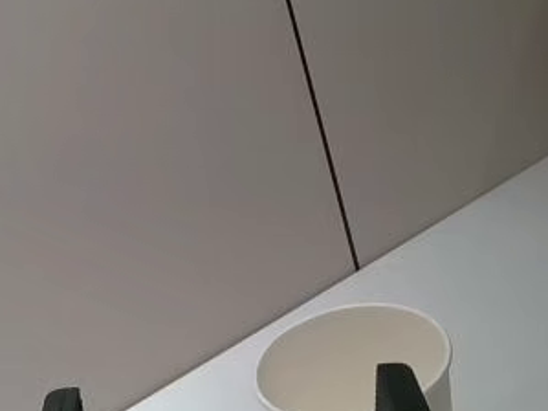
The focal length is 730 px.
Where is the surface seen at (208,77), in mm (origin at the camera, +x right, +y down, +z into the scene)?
(-49, -94, 524)

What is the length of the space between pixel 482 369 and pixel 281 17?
287mm

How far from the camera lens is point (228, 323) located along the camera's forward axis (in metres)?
0.57

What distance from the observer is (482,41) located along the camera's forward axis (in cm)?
67.0

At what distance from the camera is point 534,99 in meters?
0.72

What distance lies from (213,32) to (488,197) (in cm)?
32.9

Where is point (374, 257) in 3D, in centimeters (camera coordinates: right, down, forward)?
(8.7, 4.5, 65.0)

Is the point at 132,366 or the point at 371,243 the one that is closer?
the point at 132,366

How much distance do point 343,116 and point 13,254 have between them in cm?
28.7

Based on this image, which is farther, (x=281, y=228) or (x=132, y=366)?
(x=281, y=228)

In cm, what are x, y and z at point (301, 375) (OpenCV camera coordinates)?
(1.3, 8.4, 37.0)

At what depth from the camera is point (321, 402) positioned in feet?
1.24

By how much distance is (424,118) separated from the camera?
0.65 m

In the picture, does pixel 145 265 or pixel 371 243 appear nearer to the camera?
pixel 145 265

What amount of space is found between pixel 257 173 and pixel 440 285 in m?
0.17

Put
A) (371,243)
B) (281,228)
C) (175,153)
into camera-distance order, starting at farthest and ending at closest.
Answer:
1. (371,243)
2. (281,228)
3. (175,153)

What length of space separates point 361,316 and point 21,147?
24.2 cm

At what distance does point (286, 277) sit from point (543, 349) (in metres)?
0.20

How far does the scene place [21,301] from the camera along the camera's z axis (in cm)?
47.3

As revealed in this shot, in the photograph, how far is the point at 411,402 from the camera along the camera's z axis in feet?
0.58

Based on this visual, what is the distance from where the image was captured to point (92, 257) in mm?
497

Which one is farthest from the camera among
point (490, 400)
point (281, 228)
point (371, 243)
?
point (371, 243)

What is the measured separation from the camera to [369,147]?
62.3 centimetres
